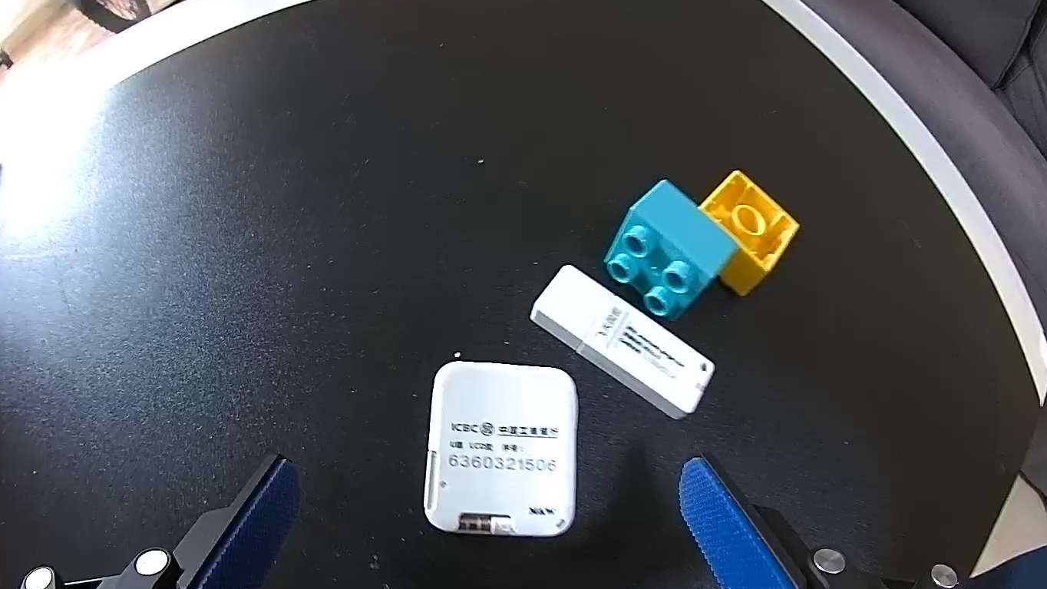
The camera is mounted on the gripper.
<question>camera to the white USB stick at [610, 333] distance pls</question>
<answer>14 centimeters.</answer>
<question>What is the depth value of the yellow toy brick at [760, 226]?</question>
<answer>14 centimeters.</answer>
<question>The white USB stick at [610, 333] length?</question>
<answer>6 centimeters.</answer>
